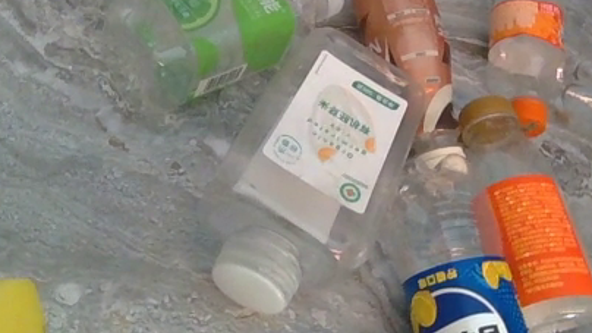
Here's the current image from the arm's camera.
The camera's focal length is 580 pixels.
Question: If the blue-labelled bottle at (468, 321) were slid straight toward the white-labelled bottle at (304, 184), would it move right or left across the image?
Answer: Left

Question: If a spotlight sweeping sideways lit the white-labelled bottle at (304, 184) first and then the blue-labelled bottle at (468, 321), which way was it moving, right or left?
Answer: Right

